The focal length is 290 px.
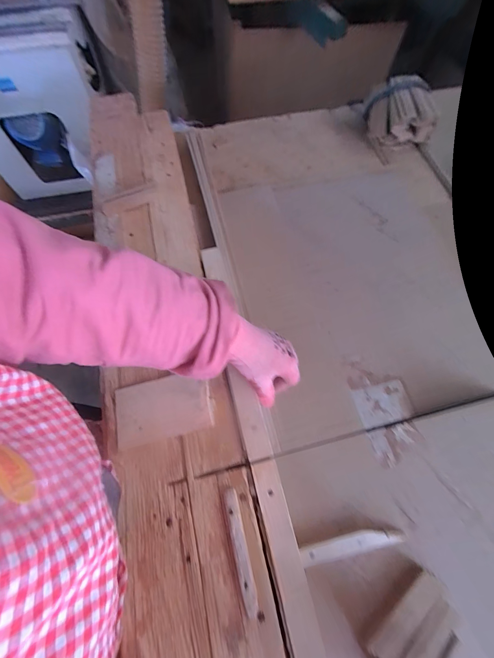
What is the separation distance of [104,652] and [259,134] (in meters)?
0.84

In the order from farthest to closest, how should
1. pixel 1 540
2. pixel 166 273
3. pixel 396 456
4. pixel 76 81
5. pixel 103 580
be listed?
pixel 76 81 → pixel 396 456 → pixel 166 273 → pixel 103 580 → pixel 1 540

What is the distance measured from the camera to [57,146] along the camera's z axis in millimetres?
1193

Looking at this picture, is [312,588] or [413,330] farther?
[413,330]

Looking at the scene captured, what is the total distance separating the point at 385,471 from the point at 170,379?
323 millimetres

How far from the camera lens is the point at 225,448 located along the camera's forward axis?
1.216 feet

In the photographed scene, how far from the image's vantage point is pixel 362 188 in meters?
0.62

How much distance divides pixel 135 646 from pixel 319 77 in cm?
190.6

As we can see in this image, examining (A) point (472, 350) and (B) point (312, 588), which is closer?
(B) point (312, 588)

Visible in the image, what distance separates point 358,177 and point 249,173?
240 mm

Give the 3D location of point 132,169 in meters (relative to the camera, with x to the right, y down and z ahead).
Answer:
(-0.233, -0.324, 0.583)

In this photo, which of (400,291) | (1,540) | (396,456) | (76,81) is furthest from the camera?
(76,81)

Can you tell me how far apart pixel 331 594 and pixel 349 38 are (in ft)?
5.64

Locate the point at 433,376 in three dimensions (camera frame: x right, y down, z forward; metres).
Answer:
(0.294, 0.076, 0.454)

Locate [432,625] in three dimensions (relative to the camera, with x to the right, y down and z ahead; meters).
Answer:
(0.204, 0.328, 0.318)

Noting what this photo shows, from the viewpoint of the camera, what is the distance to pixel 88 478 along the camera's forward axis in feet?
0.63

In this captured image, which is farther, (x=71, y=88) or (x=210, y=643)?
(x=71, y=88)

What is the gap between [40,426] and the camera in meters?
0.20

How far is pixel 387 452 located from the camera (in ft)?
1.32

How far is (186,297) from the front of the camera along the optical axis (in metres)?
0.28

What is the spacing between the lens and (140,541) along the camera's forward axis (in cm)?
33.9

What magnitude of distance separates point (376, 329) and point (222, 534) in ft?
1.22

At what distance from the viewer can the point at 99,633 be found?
165mm
